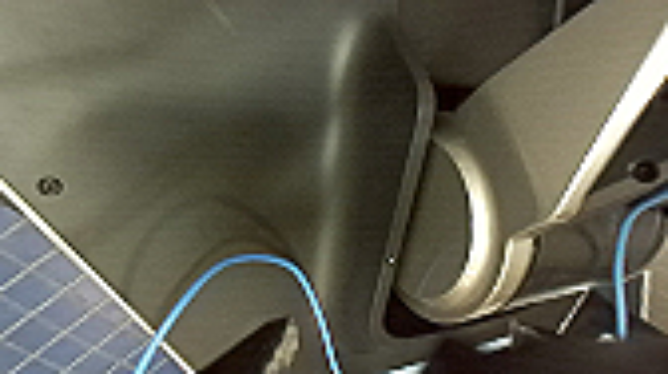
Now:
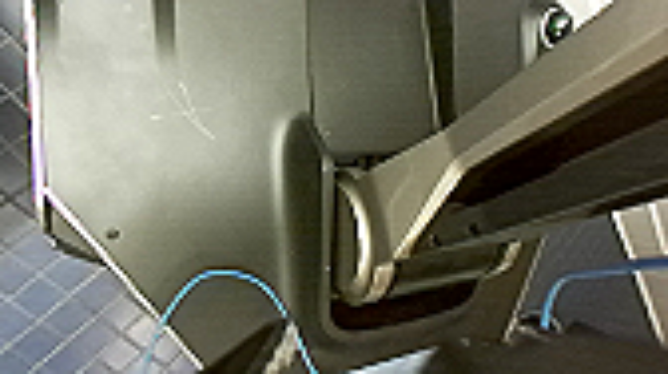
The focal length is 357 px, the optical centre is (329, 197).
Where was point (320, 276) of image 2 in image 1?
[380, 267]
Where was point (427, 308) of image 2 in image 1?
hidden
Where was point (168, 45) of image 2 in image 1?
out of view
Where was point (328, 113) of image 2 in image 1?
[409, 12]
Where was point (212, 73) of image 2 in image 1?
out of view
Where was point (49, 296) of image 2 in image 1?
[1, 217]
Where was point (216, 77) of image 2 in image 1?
out of view
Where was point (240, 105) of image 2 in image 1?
out of view
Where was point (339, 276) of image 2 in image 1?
[409, 274]
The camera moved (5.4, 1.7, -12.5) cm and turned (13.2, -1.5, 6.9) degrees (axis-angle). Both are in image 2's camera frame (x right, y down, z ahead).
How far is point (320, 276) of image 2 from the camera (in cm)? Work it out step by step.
Same point in image 1: (380, 267)
Lens distortion: small
Corrected for the turn = (380, 267) rotated by (-13.2, 1.5, -6.9) degrees = (408, 350)
Shift in x = 408 - 320 = 88 px
Pixels from centre = 408 - 329 = 79 px
Depth = (focal length * move right - pixels from centre * move ahead) / shift = (357 * 5.4 - 79 * (-12.5)) / 88 = (1927.8 - (-987.5)) / 88 = 2915.3 / 88 = 33.1 cm
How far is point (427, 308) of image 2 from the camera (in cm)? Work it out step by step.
Same point in image 1: hidden, so can't triangulate
Depth: about 40.5 cm
